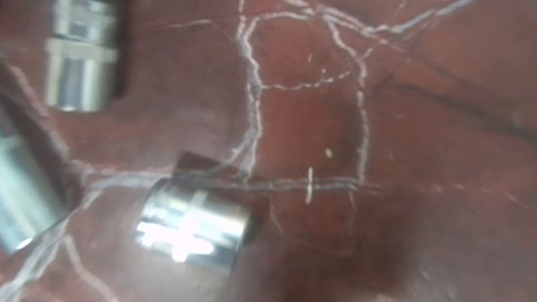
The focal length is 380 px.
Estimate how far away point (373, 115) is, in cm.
10.4
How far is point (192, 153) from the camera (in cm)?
10.8
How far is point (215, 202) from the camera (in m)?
0.098
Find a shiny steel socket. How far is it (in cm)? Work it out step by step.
Pixel: (194, 224)
Opposite edges: (142, 208), (242, 242)
Span in the image = sqrt((242 - 142)^2 + (242 - 208)^2) = 106 px
Physical span ≈ 2.6 cm
Depth = focal length * physical span / span in the image = 380 * 2.6 / 106 = 9.3 cm
